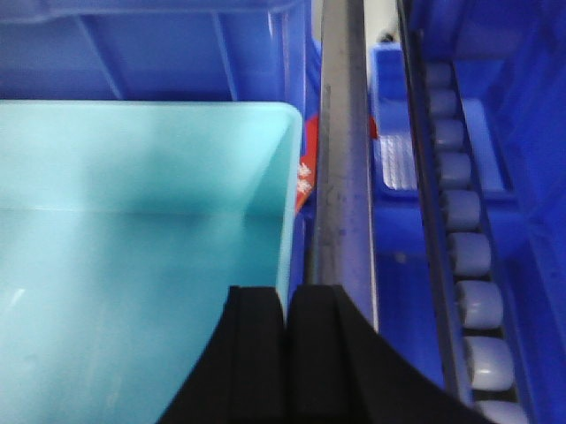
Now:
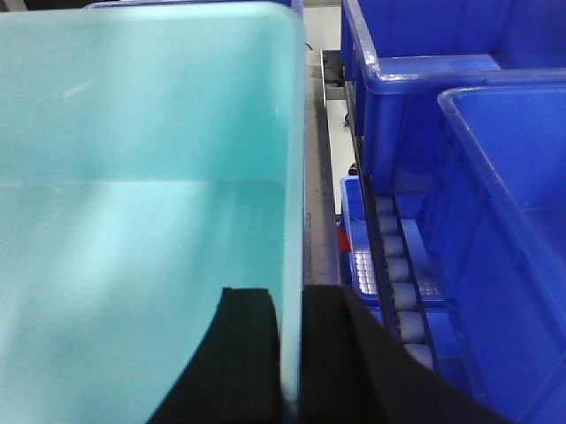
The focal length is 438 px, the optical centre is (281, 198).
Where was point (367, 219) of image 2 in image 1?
[412, 97]
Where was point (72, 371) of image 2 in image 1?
out of view
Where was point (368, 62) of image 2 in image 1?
out of view
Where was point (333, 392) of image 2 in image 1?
on the gripper
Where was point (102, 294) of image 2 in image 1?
out of view
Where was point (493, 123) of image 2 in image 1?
out of view
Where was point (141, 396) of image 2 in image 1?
out of view
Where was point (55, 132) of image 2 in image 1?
out of view
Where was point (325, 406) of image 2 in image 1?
on the gripper
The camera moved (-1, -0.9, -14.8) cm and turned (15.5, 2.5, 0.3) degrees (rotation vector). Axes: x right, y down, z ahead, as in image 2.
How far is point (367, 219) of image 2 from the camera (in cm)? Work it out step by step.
Same point in image 1: (412, 97)
Lens distortion: small
Corrected for the turn = (412, 97) rotated by (-15.5, -2.5, -0.3) degrees = (388, 217)
Disparity in x = 388 - 367 = 21 px
Pixels from centre = 388 - 281 = 107 px
Depth = (focal length * move right - pixels from centre * move ahead) / disparity = (438 * (-1) - 107 * (-14.8)) / 21 = (-438 - (-1583.6)) / 21 = 1145.6 / 21 = 54.6 cm
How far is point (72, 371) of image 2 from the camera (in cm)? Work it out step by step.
Same point in image 1: out of view, so can't triangulate
Depth by eye: about 21.3 cm
